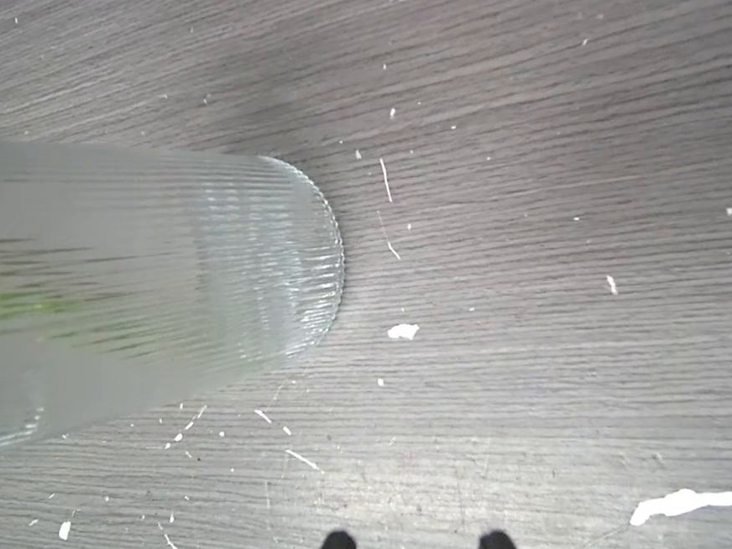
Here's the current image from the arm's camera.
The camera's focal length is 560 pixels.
1. How much farther off is the surface at (x=74, y=531) than the surface at (x=281, y=142), in cm? Tell me briefly.
Something like 8.9 centimetres.
2. closer one? the surface at (x=349, y=157) / the surface at (x=265, y=494)
Tell me briefly.
The surface at (x=349, y=157) is closer.
3. Let me know the depth of the surface at (x=316, y=473). In cm, please. Tell me briefly.
Around 25.7 centimetres.
4. Is distance camera to the surface at (x=222, y=13) smaller than 40 centimetres? True or false?
True
5. Checking: how far is the surface at (x=316, y=483) from my camera right now, in cm? Tell me briefly.
It's about 25.7 centimetres away.
